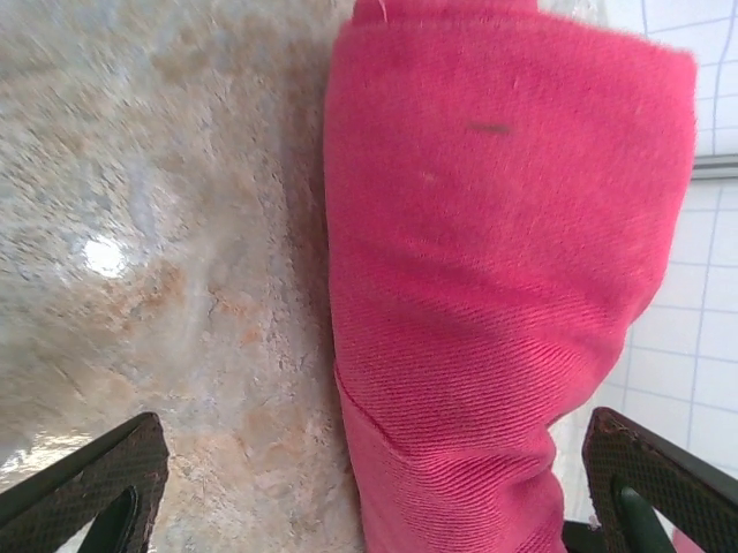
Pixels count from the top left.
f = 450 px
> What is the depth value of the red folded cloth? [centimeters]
about 10.7 cm
